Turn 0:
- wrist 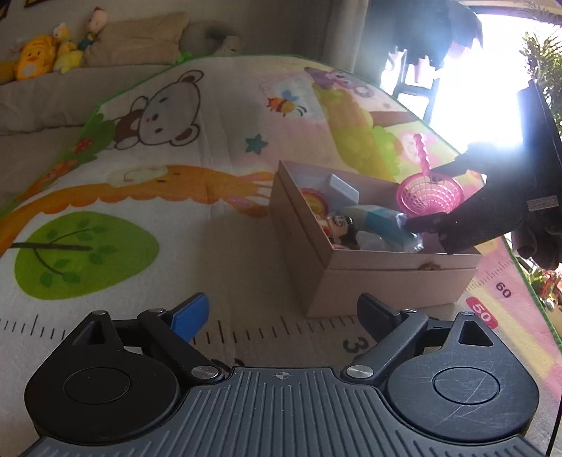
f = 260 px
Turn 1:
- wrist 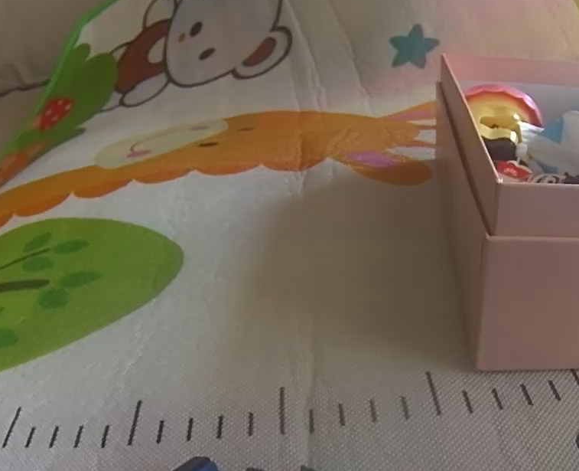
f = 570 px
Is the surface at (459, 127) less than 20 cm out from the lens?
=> no
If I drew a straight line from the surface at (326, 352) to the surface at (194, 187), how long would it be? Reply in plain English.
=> I'd say 17.0 cm.
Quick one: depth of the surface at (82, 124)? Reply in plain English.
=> Its depth is about 66.2 cm.
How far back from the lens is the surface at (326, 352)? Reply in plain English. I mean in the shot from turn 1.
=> 20.0 cm.
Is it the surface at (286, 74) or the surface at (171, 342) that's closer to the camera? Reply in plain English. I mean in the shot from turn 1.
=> The surface at (171, 342), by the look of it.
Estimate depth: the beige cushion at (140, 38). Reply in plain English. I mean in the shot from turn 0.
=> Estimated at 79.7 cm.
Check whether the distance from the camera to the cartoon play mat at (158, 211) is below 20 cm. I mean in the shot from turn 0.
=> no
